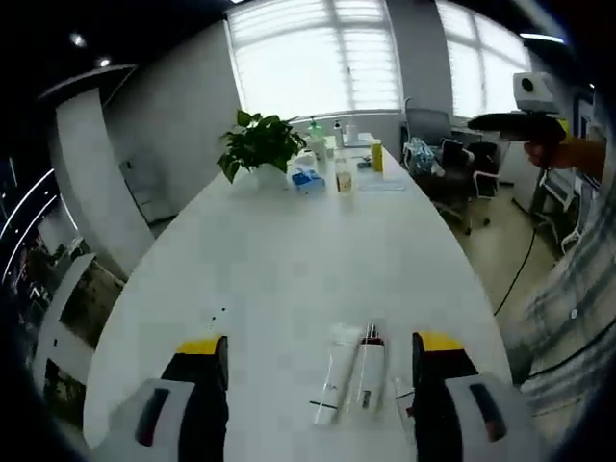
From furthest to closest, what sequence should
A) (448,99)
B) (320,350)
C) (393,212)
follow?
(448,99) → (393,212) → (320,350)

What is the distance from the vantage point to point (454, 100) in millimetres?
1466

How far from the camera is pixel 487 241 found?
4.171 feet

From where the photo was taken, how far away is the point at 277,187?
857 mm

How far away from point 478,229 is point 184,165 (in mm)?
3338

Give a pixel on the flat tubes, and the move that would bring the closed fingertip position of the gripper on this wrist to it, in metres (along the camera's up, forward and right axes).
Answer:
(334, 377), offset (-0.166, 0.152, 0.031)

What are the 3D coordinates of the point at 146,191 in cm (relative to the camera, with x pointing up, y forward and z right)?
(79.4, 218.8, -257.2)

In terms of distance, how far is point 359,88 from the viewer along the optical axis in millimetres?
1622

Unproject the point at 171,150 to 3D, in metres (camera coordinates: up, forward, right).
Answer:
(1.190, 1.905, -1.859)

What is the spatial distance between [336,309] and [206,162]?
2.456 meters

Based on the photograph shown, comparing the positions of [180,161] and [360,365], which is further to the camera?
[180,161]

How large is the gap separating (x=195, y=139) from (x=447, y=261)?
261.6 centimetres

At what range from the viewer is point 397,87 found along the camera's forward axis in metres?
1.564

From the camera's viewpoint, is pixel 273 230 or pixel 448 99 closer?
pixel 273 230

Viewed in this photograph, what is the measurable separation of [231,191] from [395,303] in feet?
3.087

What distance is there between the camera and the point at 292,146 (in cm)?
76.5

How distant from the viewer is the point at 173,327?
1.259 ft

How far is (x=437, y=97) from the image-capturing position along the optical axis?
1.493 meters
